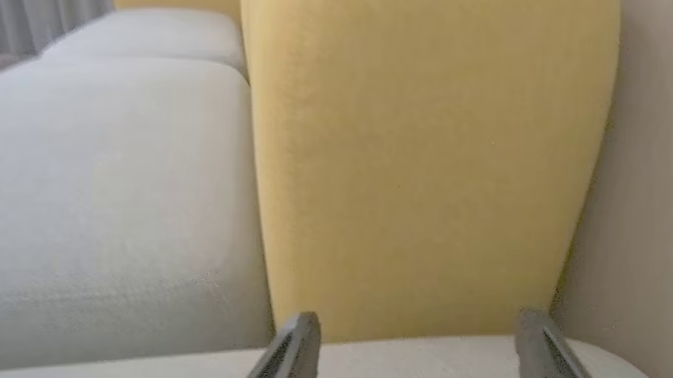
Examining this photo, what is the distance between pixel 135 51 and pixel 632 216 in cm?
141.6

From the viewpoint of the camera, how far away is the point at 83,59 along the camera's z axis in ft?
4.373

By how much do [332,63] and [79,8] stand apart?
349.3cm

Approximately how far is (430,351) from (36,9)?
12.071 ft

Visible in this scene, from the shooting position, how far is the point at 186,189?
0.666 meters

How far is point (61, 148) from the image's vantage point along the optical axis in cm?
73.3

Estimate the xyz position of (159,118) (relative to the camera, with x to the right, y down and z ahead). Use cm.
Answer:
(-29.1, -11.2, 90.3)

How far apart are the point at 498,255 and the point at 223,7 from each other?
2.428 meters

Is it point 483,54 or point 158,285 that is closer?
point 483,54

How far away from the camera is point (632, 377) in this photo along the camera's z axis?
34.1 centimetres

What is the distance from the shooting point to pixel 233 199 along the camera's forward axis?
68.5cm

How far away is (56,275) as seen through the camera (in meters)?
0.491

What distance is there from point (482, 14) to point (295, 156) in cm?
17.7

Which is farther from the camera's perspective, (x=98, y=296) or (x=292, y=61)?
(x=98, y=296)

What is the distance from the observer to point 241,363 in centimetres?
35.0

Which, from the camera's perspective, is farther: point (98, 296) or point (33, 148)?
point (33, 148)

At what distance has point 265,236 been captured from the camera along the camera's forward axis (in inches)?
20.24

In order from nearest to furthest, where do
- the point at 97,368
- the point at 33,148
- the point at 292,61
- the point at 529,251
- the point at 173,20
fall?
the point at 97,368 < the point at 292,61 < the point at 529,251 < the point at 33,148 < the point at 173,20

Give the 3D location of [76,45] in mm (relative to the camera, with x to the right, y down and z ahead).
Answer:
(-740, -402, 1624)

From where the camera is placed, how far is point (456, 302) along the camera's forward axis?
47.2 cm

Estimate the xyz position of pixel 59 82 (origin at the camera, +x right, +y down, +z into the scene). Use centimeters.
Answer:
(-53.2, -19.8, 108.6)

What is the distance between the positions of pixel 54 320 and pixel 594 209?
52.9cm

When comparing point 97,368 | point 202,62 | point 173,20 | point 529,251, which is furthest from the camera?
point 173,20
